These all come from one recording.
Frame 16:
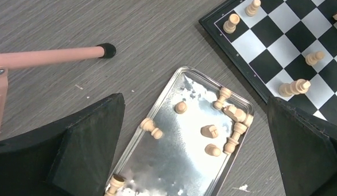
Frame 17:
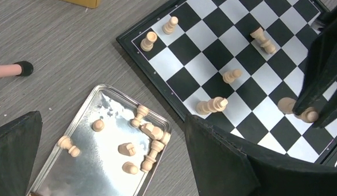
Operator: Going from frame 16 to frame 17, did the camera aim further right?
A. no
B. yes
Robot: B
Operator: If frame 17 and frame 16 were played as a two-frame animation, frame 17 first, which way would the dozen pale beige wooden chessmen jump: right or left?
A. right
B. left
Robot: A
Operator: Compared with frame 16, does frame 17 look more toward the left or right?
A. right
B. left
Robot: A
